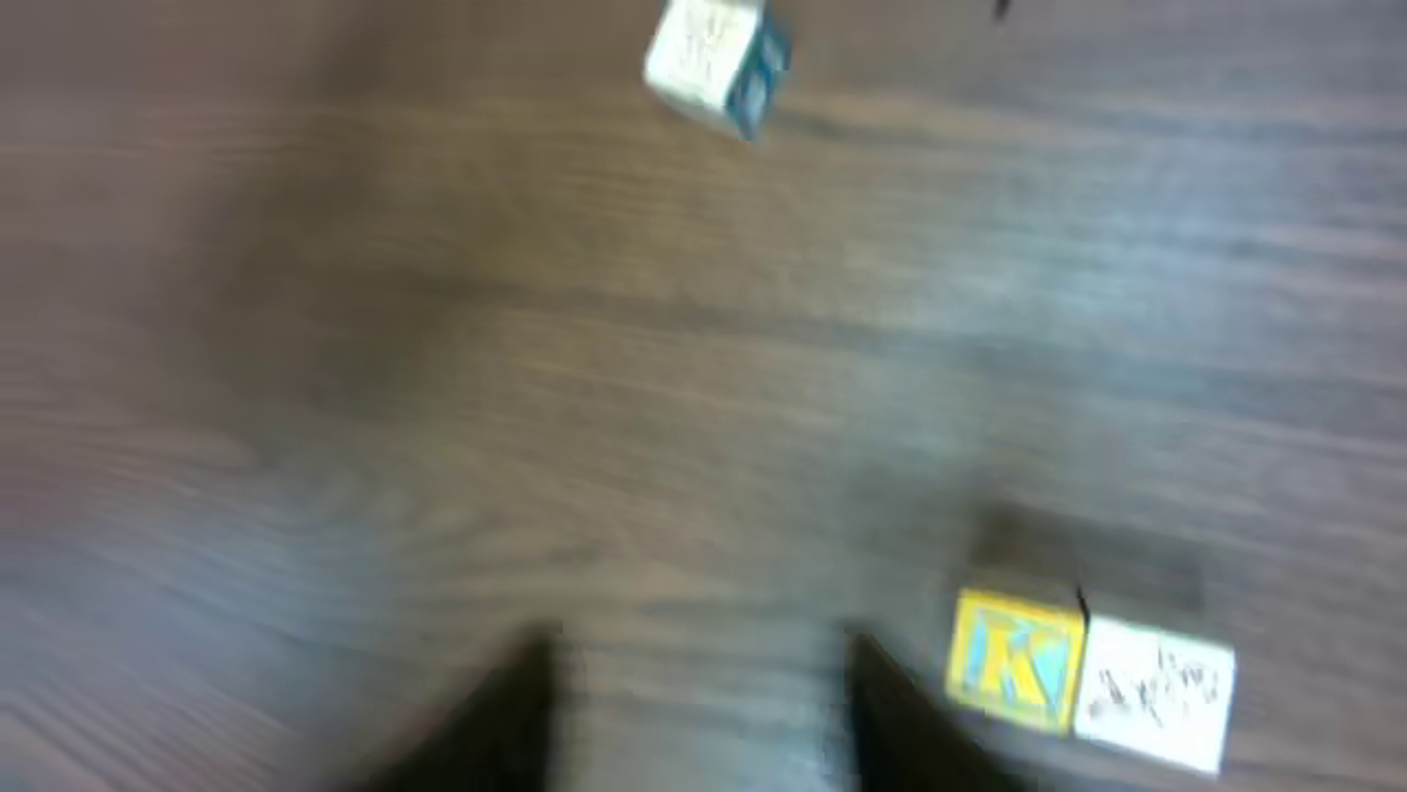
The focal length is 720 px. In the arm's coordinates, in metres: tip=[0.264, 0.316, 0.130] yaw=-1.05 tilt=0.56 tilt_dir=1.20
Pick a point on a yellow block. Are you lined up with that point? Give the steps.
Yellow block: pixel (1018, 639)
Where the gripper would land: (861, 502)
Offset right in the picture ≈ 0.045 m
Offset up in the picture ≈ -0.027 m
Picture right, in the arm's axes = (cos(yaw), sin(yaw)) = (cos(-1.05), sin(-1.05)) = (0.498, -0.867)
Picture up, in the arm's axes = (-sin(yaw), cos(yaw)) = (0.867, 0.498)
Move = offset right * picture right + offset up * picture up = 0.045 * (0.498, -0.867) + (-0.027) * (0.867, 0.498) = (-0.001, -0.052) m
Target = tip + move = (0.264, 0.316) + (-0.001, -0.052) = (0.263, 0.264) m
Distance to move = sqrt((-0.001)^2 + (-0.052)^2) = 0.052 m
Lined up (within 0.02 m)? 0.052 >= 0.02, so no
